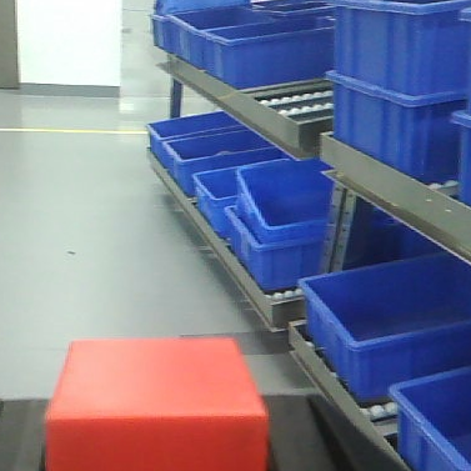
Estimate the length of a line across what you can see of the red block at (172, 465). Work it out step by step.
Physical size ~ 3.3 cm
Edges: (46, 465), (265, 465)
Size in the image = 265 - 46 = 219 px
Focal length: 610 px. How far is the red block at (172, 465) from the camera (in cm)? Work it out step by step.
Depth = focal length * physical size / size in the image = 610 * 3.3 / 219 = 9.2 cm
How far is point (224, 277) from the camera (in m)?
2.41
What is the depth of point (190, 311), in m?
2.16
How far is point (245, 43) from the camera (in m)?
1.99
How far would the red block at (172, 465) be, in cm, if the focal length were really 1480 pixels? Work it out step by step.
Depth = focal length * physical size / size in the image = 1480 * 3.3 / 219 = 22.3 cm
